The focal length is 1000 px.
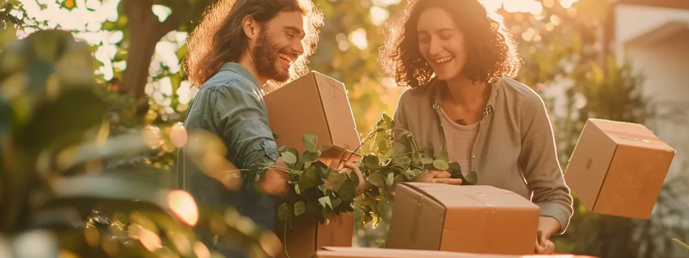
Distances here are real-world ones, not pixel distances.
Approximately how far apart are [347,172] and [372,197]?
0.13 metres

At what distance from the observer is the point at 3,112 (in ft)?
3.42

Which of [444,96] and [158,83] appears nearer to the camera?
[444,96]

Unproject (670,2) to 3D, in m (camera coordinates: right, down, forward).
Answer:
(3.01, -1.18, 9.12)

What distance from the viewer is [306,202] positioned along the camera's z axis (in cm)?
237

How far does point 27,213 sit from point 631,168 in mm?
2126

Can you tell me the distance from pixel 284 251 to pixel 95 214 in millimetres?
1193

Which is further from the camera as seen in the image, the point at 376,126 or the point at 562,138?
the point at 562,138

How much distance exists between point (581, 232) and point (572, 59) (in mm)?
5812

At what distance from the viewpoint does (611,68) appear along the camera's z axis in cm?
911

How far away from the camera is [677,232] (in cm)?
818

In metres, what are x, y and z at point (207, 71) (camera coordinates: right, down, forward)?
(-0.40, -0.17, 2.98)

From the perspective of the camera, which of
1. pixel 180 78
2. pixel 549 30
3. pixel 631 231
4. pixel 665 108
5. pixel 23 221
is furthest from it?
pixel 549 30

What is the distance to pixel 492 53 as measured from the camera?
2.98m

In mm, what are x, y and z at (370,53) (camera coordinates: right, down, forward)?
(328, -962, 12807)

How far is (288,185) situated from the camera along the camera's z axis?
2.39 meters

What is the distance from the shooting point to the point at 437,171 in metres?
2.61

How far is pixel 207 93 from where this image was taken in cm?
259

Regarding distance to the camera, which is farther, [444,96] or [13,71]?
[444,96]

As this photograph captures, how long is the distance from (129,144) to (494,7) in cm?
232

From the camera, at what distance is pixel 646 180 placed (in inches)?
113

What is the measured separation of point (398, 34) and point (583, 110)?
6.25m

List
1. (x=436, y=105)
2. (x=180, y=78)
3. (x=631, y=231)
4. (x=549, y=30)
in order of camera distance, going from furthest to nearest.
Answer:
1. (x=549, y=30)
2. (x=631, y=231)
3. (x=180, y=78)
4. (x=436, y=105)
